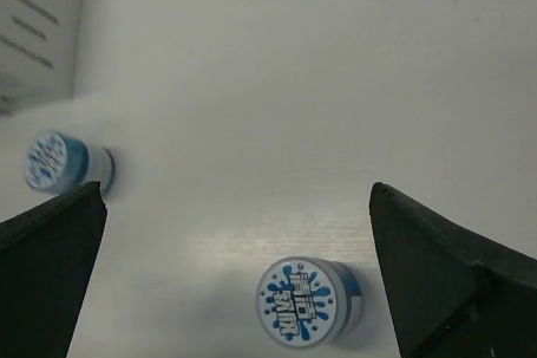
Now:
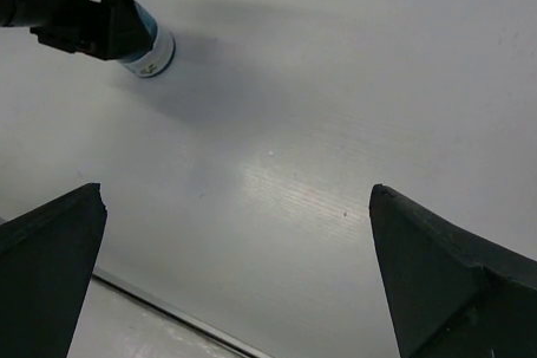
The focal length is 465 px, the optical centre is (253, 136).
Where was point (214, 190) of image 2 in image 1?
[195, 291]
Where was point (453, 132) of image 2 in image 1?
[399, 147]
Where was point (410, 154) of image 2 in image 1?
[367, 183]
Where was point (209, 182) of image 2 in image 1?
[187, 284]
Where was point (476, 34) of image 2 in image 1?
[382, 48]
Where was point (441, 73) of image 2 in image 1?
[366, 95]
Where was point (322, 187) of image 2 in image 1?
[298, 247]
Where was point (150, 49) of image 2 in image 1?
[83, 174]
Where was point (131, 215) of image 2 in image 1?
[122, 348]
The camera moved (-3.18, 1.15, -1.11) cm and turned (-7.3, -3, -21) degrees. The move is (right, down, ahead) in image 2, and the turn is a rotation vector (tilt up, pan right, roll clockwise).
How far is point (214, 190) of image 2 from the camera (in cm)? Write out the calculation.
Same point in image 1: (195, 291)
Lens distortion: small
Corrected for the turn = (195, 291) rotated by (7.3, 3, 21) degrees = (181, 203)
Disparity in x = 181 - 214 = -33 px
Pixels from centre = 181 - 253 = -72 px
Depth = (focal length * move right - pixels from centre * move ahead) / disparity = (465 * (-3.18) - (-72) * (-1.11)) / (-33) = (-1478.7 - 79.92) / (-33) = -1558.62 / (-33) = 47.2 cm
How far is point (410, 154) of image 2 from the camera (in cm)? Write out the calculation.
Same point in image 1: (367, 183)
Lens distortion: small
Corrected for the turn = (367, 183) rotated by (7.3, 3, 21) degrees = (377, 167)
Disparity in x = 377 - 410 = -33 px
Pixels from centre = 377 - 253 = 124 px
Depth = (focal length * move right - pixels from centre * move ahead) / disparity = (465 * (-3.18) - 124 * (-1.11)) / (-33) = (-1478.7 - (-137.64)) / (-33) = -1341.06 / (-33) = 40.6 cm
